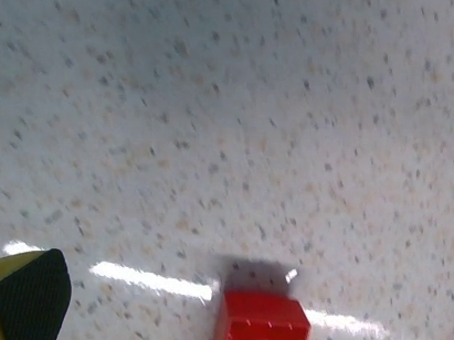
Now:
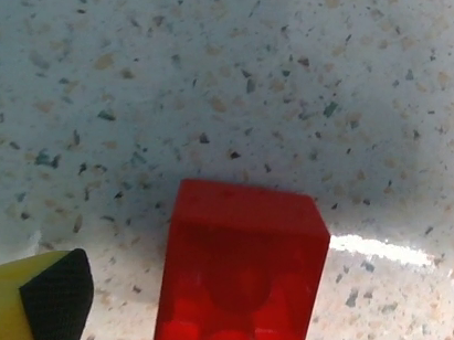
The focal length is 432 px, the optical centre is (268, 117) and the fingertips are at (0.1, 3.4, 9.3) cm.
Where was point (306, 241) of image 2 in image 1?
[296, 331]
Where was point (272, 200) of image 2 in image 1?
[275, 304]
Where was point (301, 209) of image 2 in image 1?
[292, 308]
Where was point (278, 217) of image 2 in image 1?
[280, 315]
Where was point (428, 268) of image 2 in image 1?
out of view
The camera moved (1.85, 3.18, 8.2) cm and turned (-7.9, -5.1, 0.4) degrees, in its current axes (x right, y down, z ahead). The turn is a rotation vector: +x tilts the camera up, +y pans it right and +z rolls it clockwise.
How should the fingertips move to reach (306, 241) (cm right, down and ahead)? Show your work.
Same point in image 1: (296, 331)
Lens distortion: small
Corrected for the turn = (296, 331) rotated by (7.9, 5.1, -0.4) degrees = (334, 262)
Shift in x = 334 - 306 = 28 px
Pixels from centre = 334 - 268 = 66 px
Depth = (focal length * move right - pixels from centre * move ahead) / shift = (432 * 1.85 - 66 * 8.2) / 28 = (799.2 - 541.2) / 28 = 258 / 28 = 9.2 cm
Right of the camera = (x - centre x) * depth / focal length = (306 - 268) * 9.2 / 432 = 0.8 cm
Down from the camera = (y - centre y) * depth / focal length = (241 - 117) * 9.2 / 432 = 2.6 cm
From the fingertips = (right, down, depth) - fingertips = (0.8, 2.6, 9.2) - (0.1, 3.4, 9.3) = (0.7, -0.8, -0.1) cm
Would the fingertips close on that exact spot? yes
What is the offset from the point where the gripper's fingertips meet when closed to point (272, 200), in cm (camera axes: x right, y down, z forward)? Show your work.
Same point in image 1: (275, 304)
Lens distortion: small
Corrected for the turn = (275, 304) rotated by (7.9, 5.1, -0.4) degrees = (313, 237)
Shift in x = 313 - 272 = 41 px
Pixels from centre = 313 - 268 = 45 px
Depth = (focal length * move right - pixels from centre * move ahead) / shift = (432 * 1.85 - 45 * 8.2) / 41 = (799.2 - 369) / 41 = 430.2 / 41 = 10.5 cm
Right of the camera = (x - centre x) * depth / focal length = (272 - 268) * 10.5 / 432 = 0.1 cm
Down from the camera = (y - centre y) * depth / focal length = (200 - 117) * 10.5 / 432 = 2.0 cm
From the fingertips = (right, down, depth) - fingertips = (0.1, 2.0, 10.5) - (0.1, 3.4, 9.3) = (0.0, -1.4, 1.2) cm
Would the fingertips close on that exact spot? no
